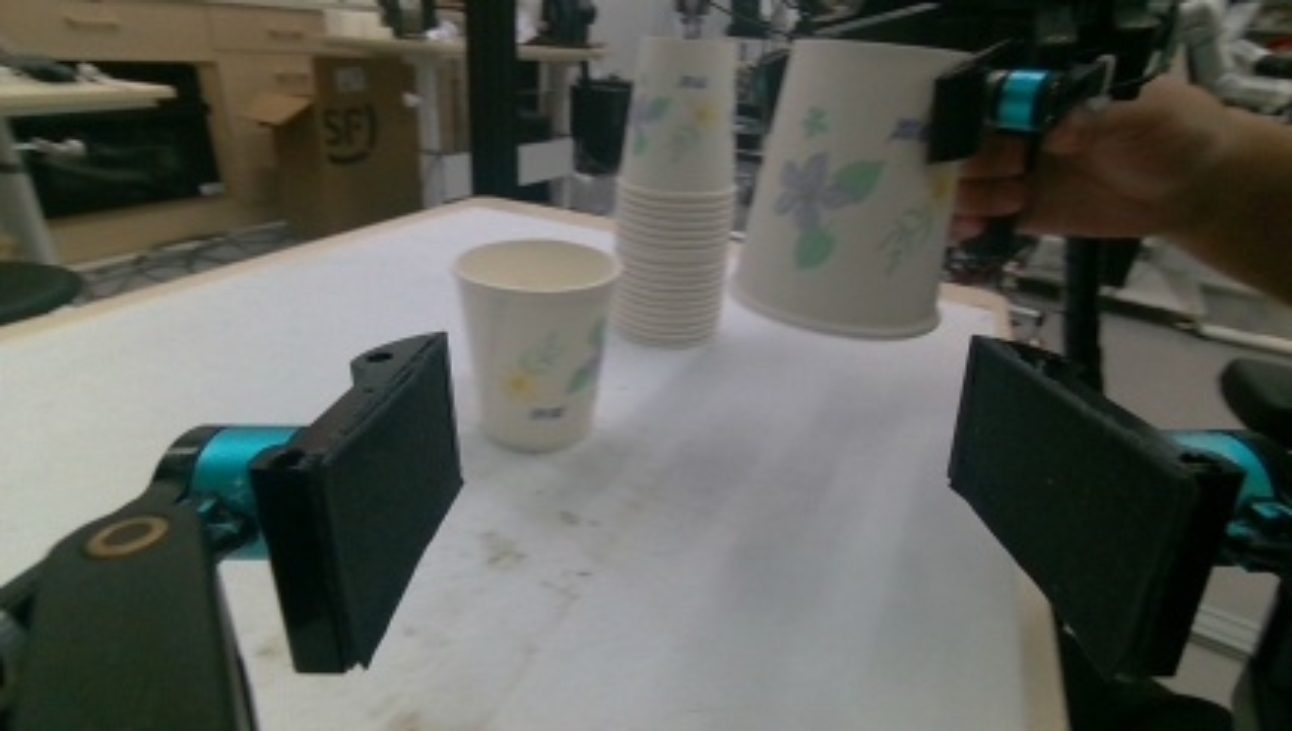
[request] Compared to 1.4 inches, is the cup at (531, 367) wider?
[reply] yes
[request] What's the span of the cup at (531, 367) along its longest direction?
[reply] 3.9 inches
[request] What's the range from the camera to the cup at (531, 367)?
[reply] 10.8 inches
